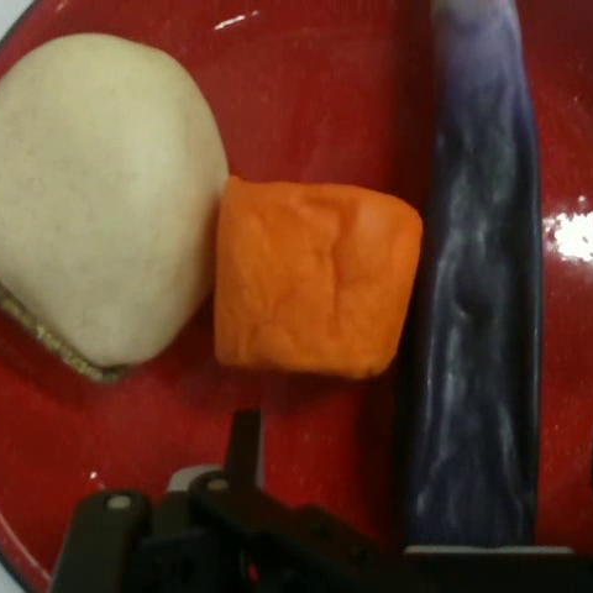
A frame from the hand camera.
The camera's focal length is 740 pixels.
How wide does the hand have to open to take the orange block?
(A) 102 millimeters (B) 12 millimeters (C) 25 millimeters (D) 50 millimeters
(D) 50 millimeters

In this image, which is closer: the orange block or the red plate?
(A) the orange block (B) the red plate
(A) the orange block

